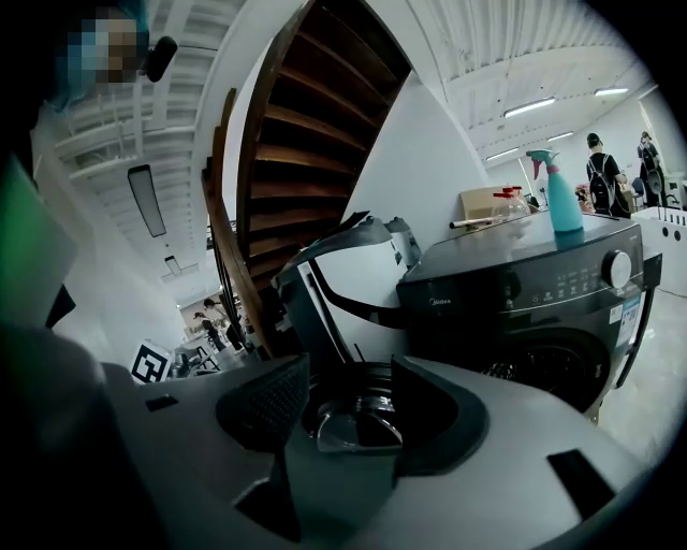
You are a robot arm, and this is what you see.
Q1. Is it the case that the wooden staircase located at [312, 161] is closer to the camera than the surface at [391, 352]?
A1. No.

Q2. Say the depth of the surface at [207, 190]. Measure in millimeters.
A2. About 1121 mm.

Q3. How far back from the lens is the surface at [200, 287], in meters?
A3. About 3.01 m.

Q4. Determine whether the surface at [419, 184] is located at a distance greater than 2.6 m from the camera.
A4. No.

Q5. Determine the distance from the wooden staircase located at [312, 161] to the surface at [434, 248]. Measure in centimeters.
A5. About 118 cm.

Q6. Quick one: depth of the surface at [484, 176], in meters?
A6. About 1.08 m.

